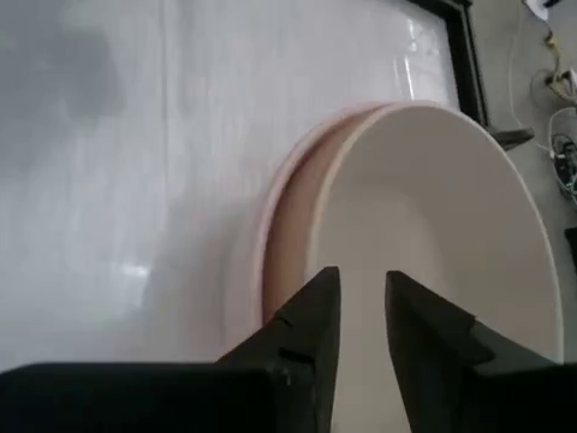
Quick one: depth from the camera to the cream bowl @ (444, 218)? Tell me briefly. About 205mm.
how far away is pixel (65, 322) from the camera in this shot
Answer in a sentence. Its depth is about 174mm.
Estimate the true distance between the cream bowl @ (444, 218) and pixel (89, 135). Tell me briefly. Roughly 185mm in a straight line.
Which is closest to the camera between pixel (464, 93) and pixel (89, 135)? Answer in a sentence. Pixel (89, 135) is closer to the camera.
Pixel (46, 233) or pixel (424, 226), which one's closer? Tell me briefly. Looks like pixel (46, 233).
